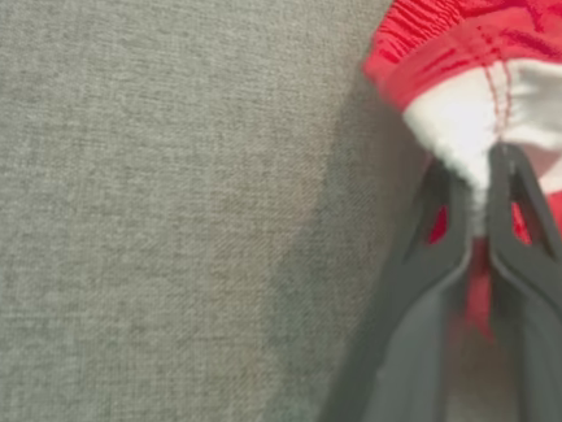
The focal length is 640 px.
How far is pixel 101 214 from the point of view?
0.448ft

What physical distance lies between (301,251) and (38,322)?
0.162 feet

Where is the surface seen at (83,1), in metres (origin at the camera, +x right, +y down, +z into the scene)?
(-0.046, -0.050, 0.164)

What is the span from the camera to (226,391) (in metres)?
0.126

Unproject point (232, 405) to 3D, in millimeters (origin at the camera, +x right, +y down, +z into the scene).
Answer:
(-8, 35, 125)

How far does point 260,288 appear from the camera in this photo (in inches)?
5.38

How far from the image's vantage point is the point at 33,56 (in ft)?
0.498

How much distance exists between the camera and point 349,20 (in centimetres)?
18.9

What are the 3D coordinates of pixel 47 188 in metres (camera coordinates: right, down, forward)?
(-0.043, -0.005, 0.137)

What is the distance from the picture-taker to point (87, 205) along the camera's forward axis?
5.38 inches

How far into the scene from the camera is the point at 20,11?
15.7 cm

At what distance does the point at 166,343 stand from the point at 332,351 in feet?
0.103

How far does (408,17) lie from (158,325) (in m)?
0.099

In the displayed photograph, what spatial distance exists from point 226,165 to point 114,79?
32 mm

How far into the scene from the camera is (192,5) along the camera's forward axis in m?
0.174

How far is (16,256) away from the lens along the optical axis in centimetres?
12.9

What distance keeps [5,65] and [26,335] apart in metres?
0.060
